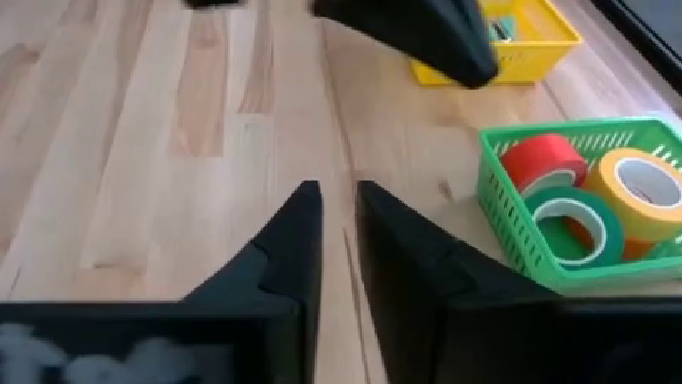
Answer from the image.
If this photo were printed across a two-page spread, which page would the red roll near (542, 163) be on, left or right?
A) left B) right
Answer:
B)
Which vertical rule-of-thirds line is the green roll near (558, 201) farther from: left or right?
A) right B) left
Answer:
B)
